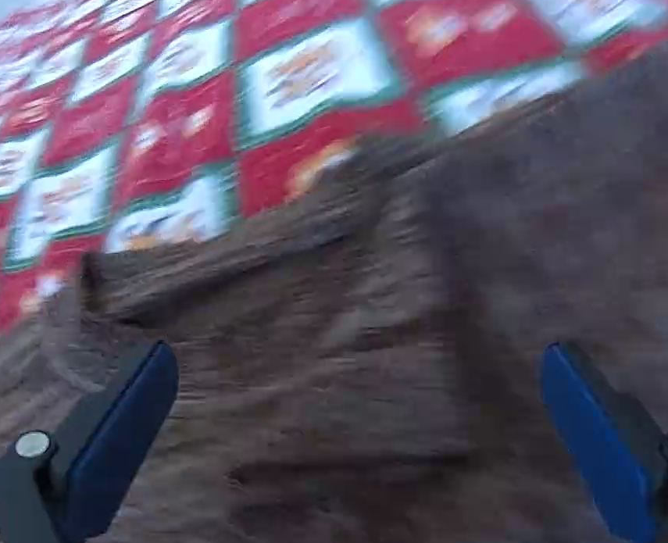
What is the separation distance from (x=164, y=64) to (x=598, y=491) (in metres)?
0.383

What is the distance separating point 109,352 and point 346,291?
10.3cm

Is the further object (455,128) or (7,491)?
(455,128)

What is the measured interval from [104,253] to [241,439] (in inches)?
4.79

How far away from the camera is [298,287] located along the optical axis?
6.77 inches

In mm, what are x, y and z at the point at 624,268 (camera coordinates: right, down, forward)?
(97, 2, 139)

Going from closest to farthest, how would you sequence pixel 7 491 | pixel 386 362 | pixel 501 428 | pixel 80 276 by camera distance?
pixel 7 491, pixel 501 428, pixel 386 362, pixel 80 276

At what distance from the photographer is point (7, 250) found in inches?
10.64

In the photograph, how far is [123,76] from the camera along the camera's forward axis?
0.363 m

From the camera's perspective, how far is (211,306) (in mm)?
179

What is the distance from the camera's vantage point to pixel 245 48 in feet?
1.002

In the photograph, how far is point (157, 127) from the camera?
0.934ft

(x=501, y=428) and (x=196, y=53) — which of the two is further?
(x=196, y=53)

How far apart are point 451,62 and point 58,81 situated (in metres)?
0.411

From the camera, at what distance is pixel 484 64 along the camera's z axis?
22.8 centimetres

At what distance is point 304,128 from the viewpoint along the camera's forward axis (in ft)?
0.773

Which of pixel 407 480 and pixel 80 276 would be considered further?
pixel 80 276

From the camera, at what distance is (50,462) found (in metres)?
0.064

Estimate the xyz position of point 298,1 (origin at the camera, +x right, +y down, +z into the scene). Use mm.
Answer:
(-29, -207, 325)

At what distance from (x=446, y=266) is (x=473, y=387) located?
1.66 inches

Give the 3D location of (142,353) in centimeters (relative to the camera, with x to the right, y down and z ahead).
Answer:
(-4.2, 1.9, 9.8)

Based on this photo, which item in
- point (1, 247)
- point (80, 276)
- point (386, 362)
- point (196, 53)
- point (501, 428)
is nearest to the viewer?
point (501, 428)

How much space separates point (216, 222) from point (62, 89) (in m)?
0.323
